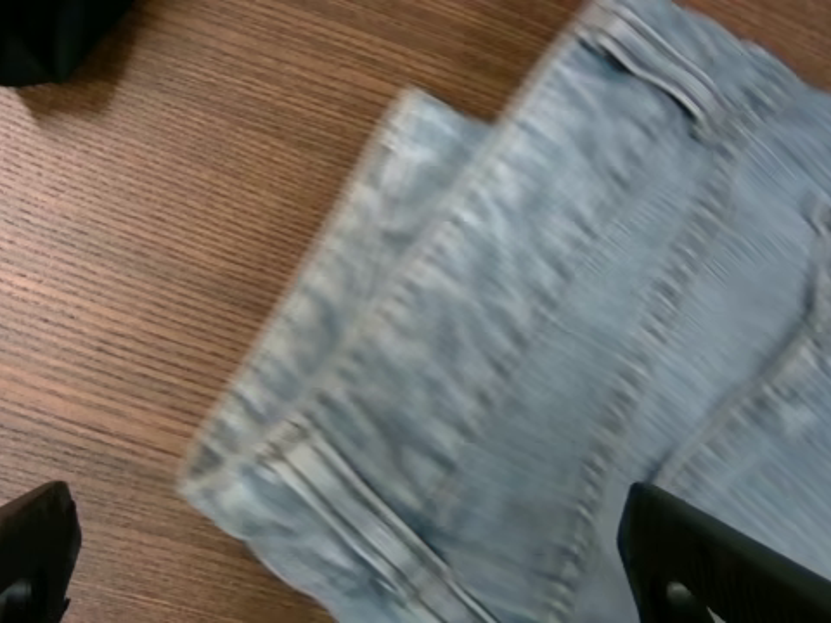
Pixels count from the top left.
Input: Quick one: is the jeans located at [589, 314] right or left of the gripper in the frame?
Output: right
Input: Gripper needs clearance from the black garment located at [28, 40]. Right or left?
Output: right
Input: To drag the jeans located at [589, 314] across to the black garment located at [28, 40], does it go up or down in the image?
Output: up
